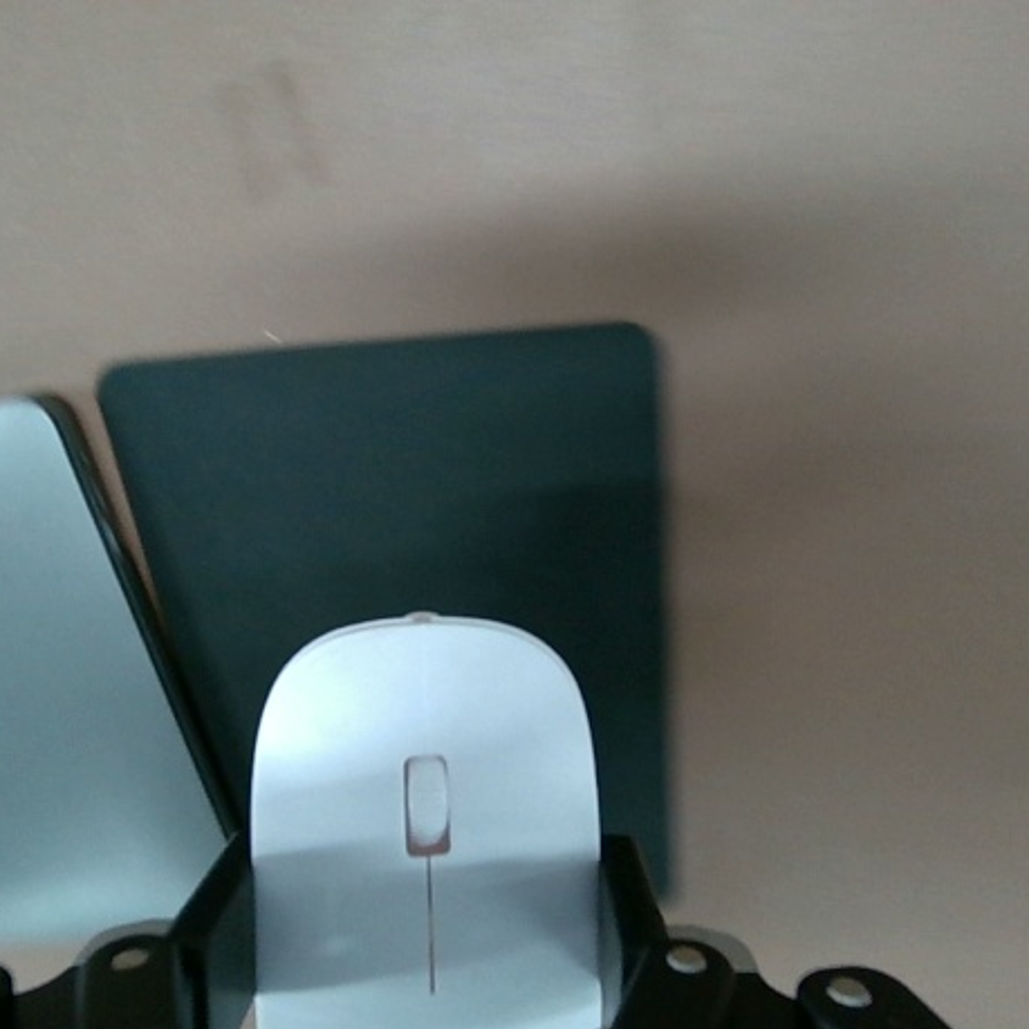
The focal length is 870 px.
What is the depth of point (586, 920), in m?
0.144
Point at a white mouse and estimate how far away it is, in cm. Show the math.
Pixel: (427, 801)
Edges: (252, 848), (597, 843)
Span in the image = √((597 − 252)² + (848 − 843)²) = 345 px
True span ≈ 5.7 cm
Distance = focal length × true span ÷ span in the image = 870 × 5.7 ÷ 345 = 14.4 cm
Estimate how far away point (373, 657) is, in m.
0.143
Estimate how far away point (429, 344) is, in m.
0.234
